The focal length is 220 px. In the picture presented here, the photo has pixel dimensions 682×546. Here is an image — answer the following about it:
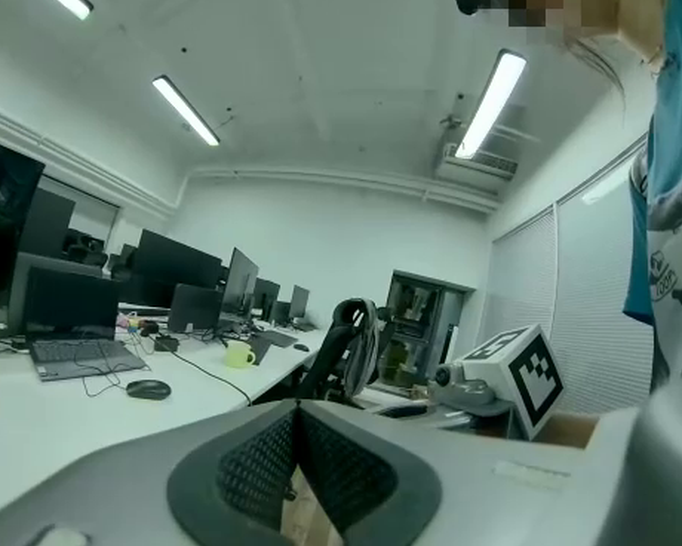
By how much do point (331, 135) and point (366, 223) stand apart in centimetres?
128.6

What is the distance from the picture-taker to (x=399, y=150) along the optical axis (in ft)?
9.629

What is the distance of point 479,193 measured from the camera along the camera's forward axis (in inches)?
107.47

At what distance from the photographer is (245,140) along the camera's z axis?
2976mm

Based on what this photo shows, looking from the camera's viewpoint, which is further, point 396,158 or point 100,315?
point 396,158

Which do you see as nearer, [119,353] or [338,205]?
[119,353]

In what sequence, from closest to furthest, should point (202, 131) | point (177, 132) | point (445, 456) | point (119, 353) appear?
point (445, 456) < point (119, 353) < point (202, 131) < point (177, 132)

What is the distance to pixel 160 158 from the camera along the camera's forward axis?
259.5 cm

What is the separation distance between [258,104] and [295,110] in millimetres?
478

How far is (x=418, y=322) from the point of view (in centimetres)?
323.0

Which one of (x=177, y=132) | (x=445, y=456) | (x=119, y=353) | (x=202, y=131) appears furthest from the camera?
(x=177, y=132)

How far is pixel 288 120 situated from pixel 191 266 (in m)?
2.523

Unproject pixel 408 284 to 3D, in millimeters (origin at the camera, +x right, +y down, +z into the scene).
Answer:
(981, 153, 3275)

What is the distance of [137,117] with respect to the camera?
1981mm

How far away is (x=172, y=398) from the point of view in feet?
1.293

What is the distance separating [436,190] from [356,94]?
1479 millimetres

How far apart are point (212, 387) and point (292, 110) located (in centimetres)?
307.7

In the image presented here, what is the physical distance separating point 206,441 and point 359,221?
3140mm

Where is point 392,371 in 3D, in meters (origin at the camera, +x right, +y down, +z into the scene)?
(0.794, 1.438, 3.161)

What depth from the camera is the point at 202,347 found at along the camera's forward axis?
808mm

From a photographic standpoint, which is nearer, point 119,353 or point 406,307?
point 119,353

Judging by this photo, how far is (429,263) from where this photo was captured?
297.0cm

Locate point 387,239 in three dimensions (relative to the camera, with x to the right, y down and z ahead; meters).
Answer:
(0.625, -0.446, 3.032)
